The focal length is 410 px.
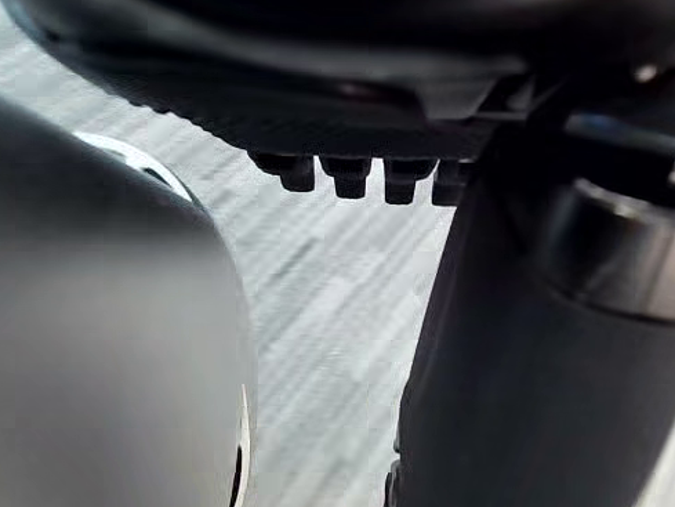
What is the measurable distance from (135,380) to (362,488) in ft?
1.799

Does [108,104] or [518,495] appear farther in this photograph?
[108,104]

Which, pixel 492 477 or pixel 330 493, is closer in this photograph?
pixel 492 477

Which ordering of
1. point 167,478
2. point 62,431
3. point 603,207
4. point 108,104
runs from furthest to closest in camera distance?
point 108,104 → point 167,478 → point 62,431 → point 603,207

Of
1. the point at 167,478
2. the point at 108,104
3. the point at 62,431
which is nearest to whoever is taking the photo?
the point at 62,431

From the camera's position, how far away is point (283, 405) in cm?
56.7

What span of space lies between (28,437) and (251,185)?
1.668 ft

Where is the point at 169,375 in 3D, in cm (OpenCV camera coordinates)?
(-6.0, 4.3, 15.6)

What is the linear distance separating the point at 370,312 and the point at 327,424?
17.0 cm

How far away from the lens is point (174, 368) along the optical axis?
0.158m

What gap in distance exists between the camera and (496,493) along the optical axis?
0.177ft

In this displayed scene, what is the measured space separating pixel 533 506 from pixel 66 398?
11.8 centimetres

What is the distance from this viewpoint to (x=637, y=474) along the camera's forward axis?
5.1 cm

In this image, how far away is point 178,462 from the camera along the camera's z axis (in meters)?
0.160

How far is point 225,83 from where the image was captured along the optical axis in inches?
1.80

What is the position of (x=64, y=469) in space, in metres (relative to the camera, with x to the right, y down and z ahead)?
(-0.072, 0.057, 0.118)

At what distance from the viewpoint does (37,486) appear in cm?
11.1

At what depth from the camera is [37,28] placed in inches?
2.15

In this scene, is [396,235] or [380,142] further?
[396,235]

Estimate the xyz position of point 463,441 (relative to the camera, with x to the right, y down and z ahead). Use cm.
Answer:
(1.7, 2.6, 5.5)

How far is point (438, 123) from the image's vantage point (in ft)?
0.155

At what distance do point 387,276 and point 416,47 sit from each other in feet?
2.041

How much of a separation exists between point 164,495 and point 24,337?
0.079 meters
